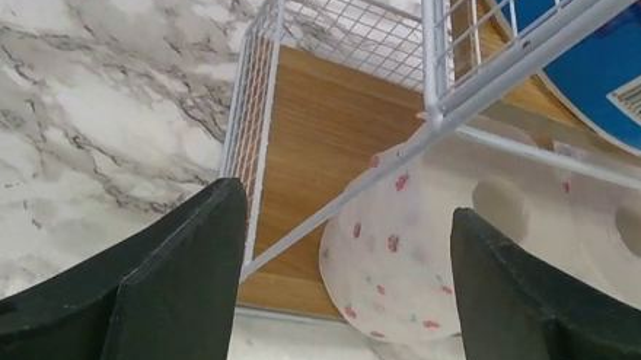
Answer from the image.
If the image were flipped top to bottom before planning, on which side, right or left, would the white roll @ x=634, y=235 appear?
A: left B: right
B

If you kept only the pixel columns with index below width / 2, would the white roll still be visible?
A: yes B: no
B

